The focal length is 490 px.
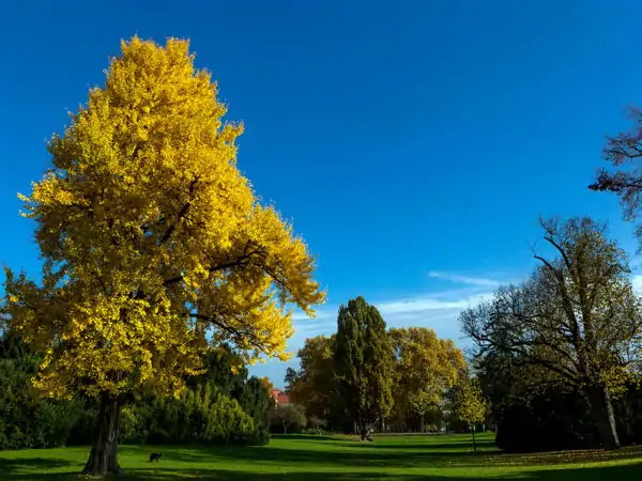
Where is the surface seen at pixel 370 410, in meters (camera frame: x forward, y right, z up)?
(50.29, 5.09, -17.59)

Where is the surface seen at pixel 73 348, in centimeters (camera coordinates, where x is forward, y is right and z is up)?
(1291, -669, -293)

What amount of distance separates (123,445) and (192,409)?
4.15 meters

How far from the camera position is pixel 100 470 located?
570 inches

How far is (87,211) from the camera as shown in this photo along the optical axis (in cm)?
1430

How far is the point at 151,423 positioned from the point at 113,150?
65.1 ft

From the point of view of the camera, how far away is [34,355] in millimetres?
24135

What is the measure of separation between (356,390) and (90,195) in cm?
4144

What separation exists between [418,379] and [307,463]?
3930cm

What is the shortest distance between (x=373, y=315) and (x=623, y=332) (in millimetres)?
30592

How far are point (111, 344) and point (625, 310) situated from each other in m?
25.7

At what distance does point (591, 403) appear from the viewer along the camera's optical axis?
27137mm

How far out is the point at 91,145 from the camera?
13.2m

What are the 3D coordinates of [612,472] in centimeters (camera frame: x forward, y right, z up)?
(1590, 932, -746)

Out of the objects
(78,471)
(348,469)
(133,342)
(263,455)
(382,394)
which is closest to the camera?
(133,342)

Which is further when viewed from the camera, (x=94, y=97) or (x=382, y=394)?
(x=382, y=394)

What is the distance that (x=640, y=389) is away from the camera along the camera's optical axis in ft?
97.9

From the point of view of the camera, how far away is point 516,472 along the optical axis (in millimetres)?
16826

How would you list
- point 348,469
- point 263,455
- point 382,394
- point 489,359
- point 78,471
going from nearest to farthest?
1. point 78,471
2. point 348,469
3. point 263,455
4. point 489,359
5. point 382,394

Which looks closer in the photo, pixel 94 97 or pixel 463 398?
pixel 94 97

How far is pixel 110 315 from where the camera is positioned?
1243 centimetres

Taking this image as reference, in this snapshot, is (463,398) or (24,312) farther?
(463,398)

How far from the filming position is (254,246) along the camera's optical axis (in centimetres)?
1555
